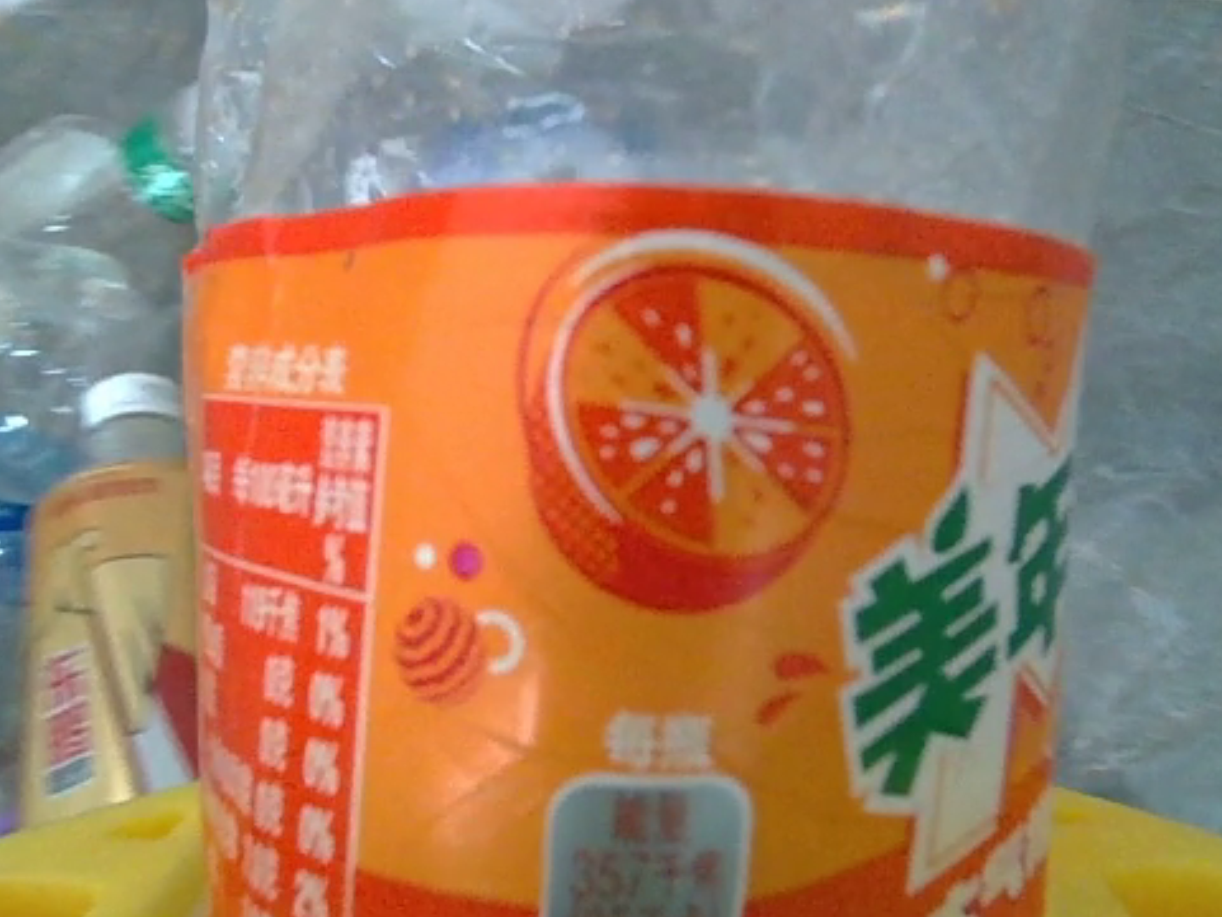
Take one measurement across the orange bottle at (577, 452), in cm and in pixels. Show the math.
Real span ~ 5.3 cm
Edges: (194, 452), (1070, 452)
Span in pixels = 1070 - 194 = 876 px
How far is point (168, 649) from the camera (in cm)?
25.7
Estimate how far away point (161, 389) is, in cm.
32.4
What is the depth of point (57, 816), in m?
0.239
